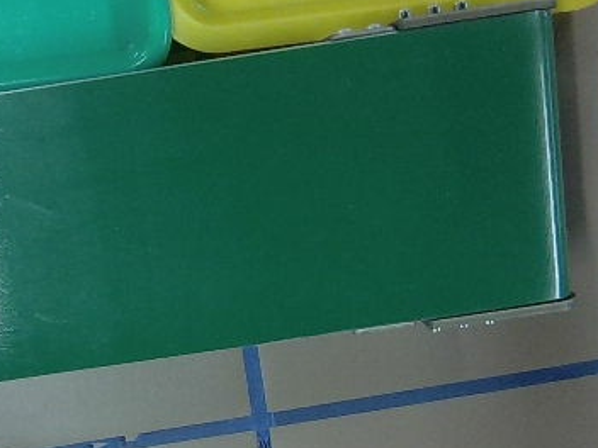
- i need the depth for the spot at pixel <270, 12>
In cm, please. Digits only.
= 45.2
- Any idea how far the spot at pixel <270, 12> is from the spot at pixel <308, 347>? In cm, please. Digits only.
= 20.3
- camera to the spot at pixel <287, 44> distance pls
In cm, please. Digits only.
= 44.5
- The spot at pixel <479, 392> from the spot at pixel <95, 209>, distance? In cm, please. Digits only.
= 27.5
